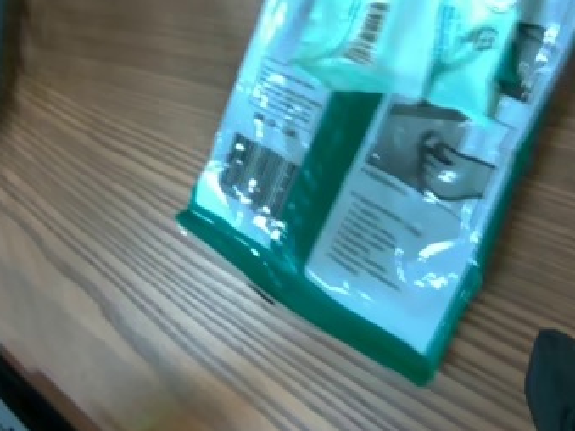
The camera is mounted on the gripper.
If the green glove package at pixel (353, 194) started tipping sideways toward the barcode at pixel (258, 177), which side of the green glove package, left or right as the camera sees it, would need a brace?

left

A tight bounding box around the barcode must grow to also include the green glove package. Which side edge has to be pushed outward, the right or left one?

right

